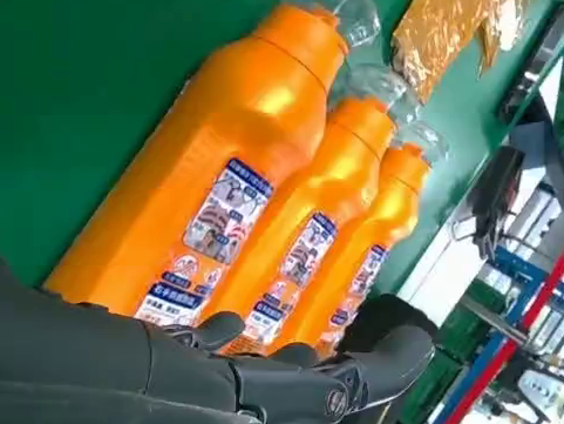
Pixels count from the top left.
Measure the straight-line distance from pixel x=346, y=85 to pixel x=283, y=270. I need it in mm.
~149 mm
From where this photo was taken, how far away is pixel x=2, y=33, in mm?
~204 mm
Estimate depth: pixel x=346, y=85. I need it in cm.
~38.3 cm
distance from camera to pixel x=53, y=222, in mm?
~262 mm
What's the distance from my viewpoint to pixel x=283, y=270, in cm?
~34.3 cm
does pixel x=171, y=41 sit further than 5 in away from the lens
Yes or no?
yes
